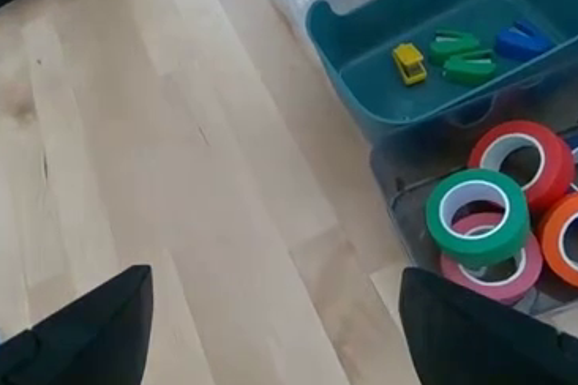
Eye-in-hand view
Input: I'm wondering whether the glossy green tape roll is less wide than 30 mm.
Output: No.
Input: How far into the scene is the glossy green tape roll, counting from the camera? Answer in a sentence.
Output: The camera is separated from the glossy green tape roll by 321 mm.
